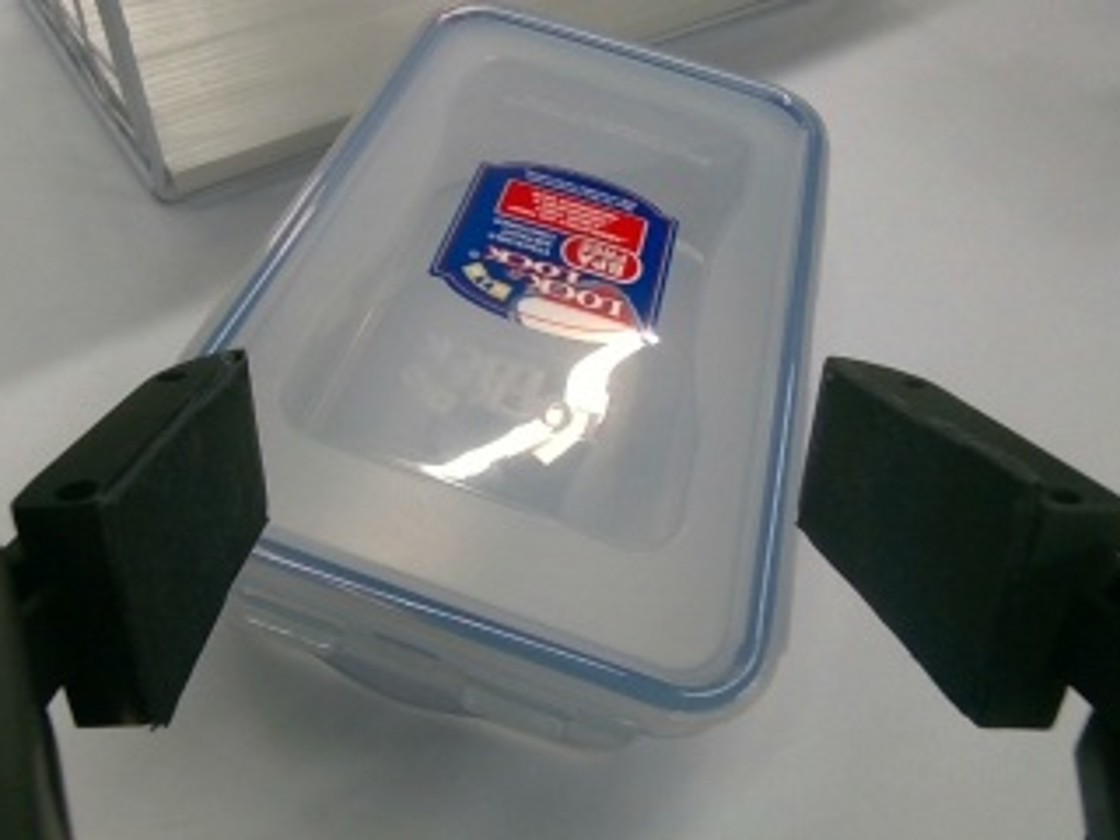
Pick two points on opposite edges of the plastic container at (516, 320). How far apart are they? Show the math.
True span ≈ 12.1 cm
Edge pixels: (209, 333), (796, 409)
Span in the image = sqrt((796 - 209)^2 + (409 - 333)^2) = 592 px
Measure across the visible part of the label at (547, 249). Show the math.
True span ≈ 5.0 cm
Edge pixels: (453, 226), (667, 279)
Span in the image = sqrt((667 - 453)^2 + (279 - 226)^2) = 220 px
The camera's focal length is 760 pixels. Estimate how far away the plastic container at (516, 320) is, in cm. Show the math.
Distance from the camera = focal length * true span / span in the image = 760 * 12.1 / 592 = 15.5 cm
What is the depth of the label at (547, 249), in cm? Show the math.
Distance from the camera = focal length * true span / span in the image = 760 * 5.0 / 220 = 17.3 cm
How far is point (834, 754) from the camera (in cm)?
18.6
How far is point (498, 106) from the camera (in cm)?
20.2
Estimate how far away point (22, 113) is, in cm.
27.8
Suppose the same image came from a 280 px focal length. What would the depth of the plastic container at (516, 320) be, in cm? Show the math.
Distance from the camera = focal length * true span / span in the image = 280 * 12.1 / 592 = 5.7 cm
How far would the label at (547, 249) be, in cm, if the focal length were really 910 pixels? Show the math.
Distance from the camera = focal length * true span / span in the image = 910 * 5.0 / 220 = 20.7 cm
